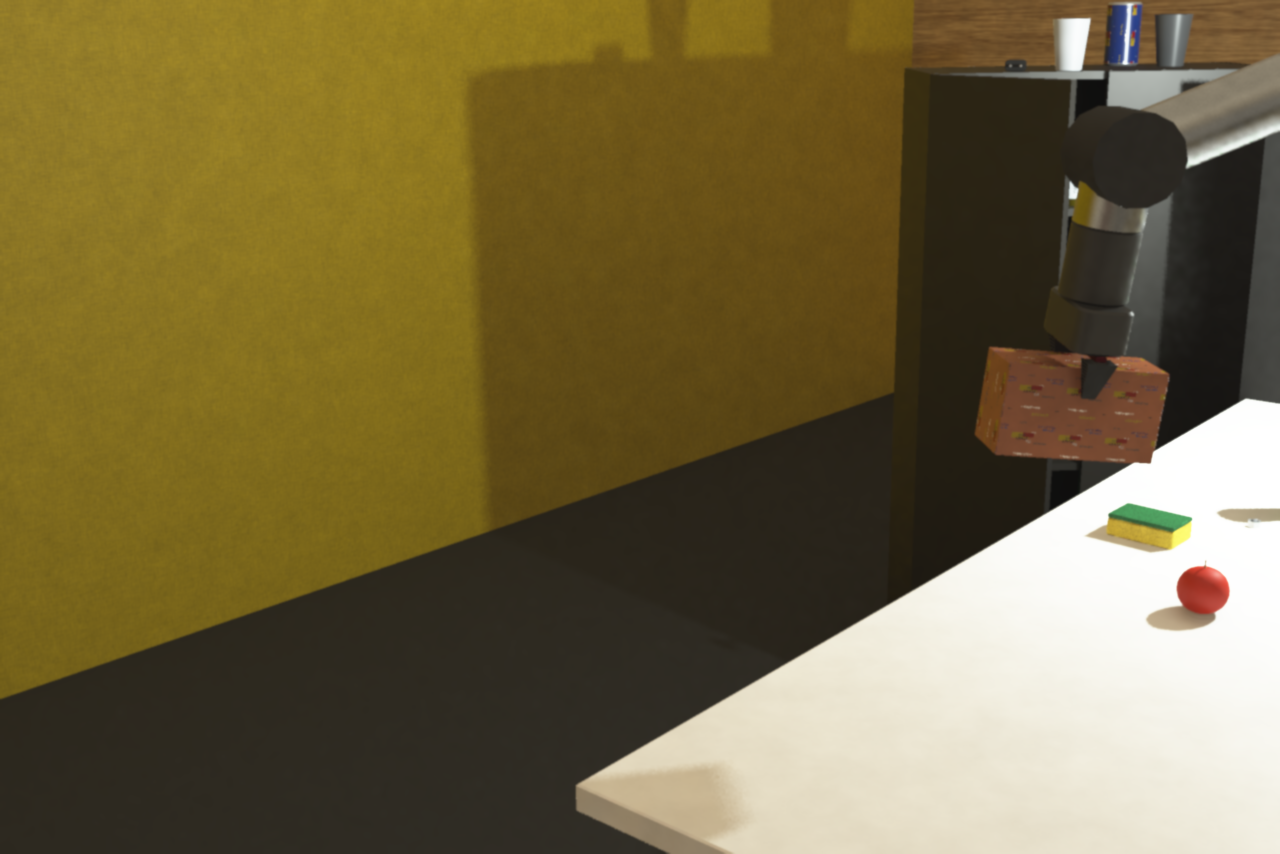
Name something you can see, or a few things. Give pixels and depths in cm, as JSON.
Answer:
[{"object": "sponge", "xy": [1149, 525], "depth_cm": 195.7}]

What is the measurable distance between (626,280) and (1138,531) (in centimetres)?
259.4

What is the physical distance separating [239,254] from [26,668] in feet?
3.428

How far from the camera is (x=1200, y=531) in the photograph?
2011 mm

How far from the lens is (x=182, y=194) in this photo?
10.842 feet

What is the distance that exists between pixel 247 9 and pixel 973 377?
1.835 m

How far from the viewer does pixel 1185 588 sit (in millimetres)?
1730

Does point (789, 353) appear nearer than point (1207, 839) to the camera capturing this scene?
No

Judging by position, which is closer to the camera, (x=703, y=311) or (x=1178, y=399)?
(x=1178, y=399)

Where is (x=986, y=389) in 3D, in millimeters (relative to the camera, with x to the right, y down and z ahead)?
(371, -40, 1572)

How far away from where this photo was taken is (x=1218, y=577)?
1.722 m

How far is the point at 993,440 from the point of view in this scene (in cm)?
154.1

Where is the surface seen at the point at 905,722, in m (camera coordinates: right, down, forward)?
(0.271, 0.302, 1.497)

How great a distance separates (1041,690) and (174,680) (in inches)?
89.86

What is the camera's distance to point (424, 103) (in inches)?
147.32

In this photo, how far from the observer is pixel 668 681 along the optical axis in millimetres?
3236

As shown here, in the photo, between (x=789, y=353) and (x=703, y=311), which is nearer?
(x=703, y=311)

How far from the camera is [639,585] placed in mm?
3770
